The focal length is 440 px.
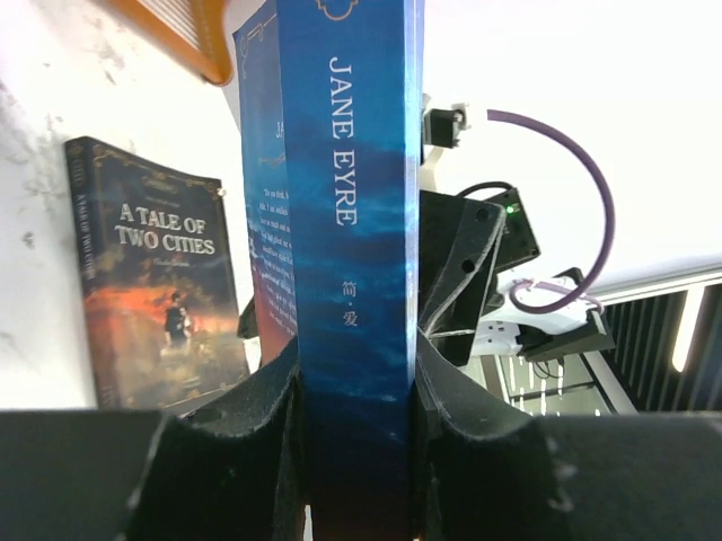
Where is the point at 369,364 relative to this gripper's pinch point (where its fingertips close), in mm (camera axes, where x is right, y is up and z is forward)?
(2, 0, -61)

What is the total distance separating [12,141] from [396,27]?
11.84 inches

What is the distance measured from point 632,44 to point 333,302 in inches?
32.64

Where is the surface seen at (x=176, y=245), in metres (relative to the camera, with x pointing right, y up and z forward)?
(-0.163, 0.023, 0.375)

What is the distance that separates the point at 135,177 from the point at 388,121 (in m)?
0.333

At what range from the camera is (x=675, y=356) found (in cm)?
357.2

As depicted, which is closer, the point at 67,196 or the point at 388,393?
the point at 388,393

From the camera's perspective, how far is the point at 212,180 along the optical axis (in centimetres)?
43.5

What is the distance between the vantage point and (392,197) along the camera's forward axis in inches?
3.09

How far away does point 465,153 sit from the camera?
0.798 metres

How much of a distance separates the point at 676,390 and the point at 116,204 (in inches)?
180.70

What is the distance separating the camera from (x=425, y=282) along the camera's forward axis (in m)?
0.273

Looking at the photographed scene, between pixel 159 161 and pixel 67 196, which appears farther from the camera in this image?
pixel 159 161

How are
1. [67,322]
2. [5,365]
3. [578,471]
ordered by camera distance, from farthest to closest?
[67,322] → [5,365] → [578,471]

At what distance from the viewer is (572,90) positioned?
734 millimetres

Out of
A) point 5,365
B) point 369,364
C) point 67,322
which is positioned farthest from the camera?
point 67,322

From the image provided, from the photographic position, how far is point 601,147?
2.602ft

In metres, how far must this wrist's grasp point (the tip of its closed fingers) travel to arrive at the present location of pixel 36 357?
0.219

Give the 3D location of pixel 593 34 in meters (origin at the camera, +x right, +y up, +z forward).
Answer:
(0.355, 0.373, 0.684)

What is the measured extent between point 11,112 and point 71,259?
0.097 meters

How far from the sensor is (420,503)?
86 mm

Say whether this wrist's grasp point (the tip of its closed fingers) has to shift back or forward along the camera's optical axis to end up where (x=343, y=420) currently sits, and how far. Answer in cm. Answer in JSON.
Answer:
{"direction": "back", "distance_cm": 5.5}

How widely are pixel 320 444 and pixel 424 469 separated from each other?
0.090 feet

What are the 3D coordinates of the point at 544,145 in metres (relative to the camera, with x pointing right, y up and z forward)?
(0.318, 0.228, 0.790)

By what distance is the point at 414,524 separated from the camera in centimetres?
9.8

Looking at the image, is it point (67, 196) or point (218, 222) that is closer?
point (67, 196)

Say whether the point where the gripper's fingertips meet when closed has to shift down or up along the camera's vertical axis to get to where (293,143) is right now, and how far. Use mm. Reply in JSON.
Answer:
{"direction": "up", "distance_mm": 41}
